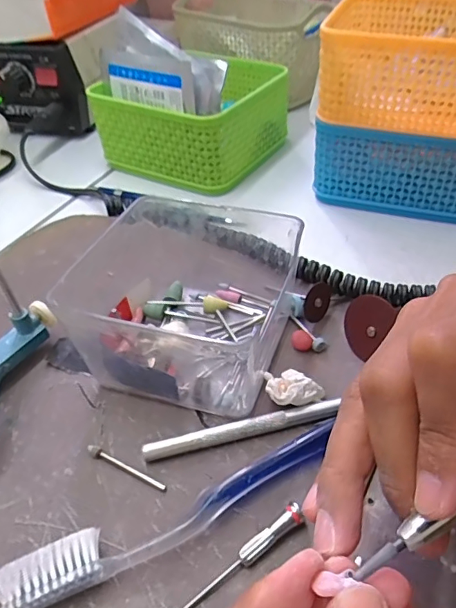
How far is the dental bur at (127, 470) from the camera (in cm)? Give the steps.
Endpoints: (87, 447), (166, 488)
True size ≈ 4.0 cm
Size in the image = √((166 - 87)² + (488 - 447)²) = 89 px
Focal length ≈ 490 px
Depth = focal length × true size / size in the image = 490 × 4.0 / 89 = 22.0 cm
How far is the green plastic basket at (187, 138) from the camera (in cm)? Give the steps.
Endpoints: (101, 147), (287, 112)
True size ≈ 16.7 cm
Size in the image = √((287 - 101)² + (147 - 112)²) = 189 px
Depth = focal length × true size / size in the image = 490 × 16.7 / 189 = 43.3 cm
